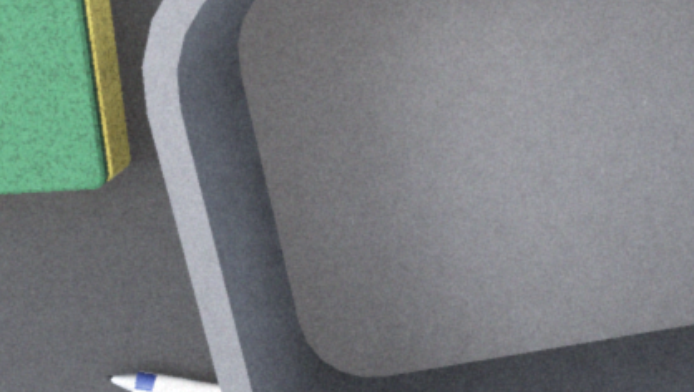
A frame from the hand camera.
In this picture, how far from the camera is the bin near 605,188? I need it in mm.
It's roughly 264mm from the lens.
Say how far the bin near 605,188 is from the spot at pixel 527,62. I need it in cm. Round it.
Roughly 5cm in a straight line.
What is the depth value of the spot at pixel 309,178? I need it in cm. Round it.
I'd estimate 26cm.
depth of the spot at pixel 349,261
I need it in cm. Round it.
It's about 27cm away.
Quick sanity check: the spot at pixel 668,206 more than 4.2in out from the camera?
Yes.
